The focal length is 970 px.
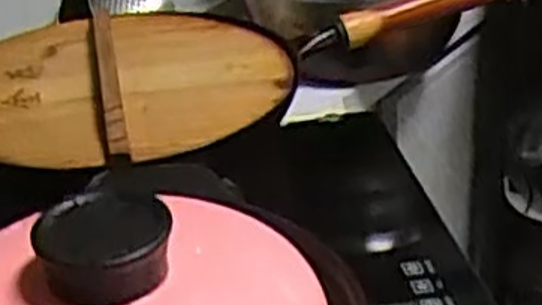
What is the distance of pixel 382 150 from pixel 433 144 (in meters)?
0.31

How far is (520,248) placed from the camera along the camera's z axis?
1.72 meters

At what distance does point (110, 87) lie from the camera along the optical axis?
0.78 metres

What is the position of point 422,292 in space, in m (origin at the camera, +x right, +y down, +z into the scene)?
(0.125, 0.116, 0.819)

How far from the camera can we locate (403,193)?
118.3cm

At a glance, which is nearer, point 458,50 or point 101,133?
point 101,133

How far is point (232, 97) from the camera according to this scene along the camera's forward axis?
78.8 cm

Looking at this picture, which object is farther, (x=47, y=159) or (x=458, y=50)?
(x=458, y=50)

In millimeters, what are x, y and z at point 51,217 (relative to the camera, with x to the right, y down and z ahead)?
(-92, 28, 402)

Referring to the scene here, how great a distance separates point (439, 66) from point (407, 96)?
0.06 m

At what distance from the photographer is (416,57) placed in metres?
1.14

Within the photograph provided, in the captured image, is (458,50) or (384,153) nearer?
(384,153)

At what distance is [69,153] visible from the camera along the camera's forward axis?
70.2cm

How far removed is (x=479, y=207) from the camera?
5.382 ft

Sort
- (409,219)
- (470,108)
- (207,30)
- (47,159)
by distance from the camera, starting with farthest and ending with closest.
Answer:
(470,108)
(409,219)
(207,30)
(47,159)

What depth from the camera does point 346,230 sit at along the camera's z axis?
3.936 feet

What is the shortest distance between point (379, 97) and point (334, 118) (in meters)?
0.12

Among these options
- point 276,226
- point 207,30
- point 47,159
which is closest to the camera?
point 276,226

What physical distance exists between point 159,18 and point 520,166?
2.156ft

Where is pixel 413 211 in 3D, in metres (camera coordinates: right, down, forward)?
(0.172, 0.072, 1.201)

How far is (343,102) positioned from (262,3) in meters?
0.14

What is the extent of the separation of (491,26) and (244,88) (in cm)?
58.6

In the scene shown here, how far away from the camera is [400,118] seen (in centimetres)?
128.8
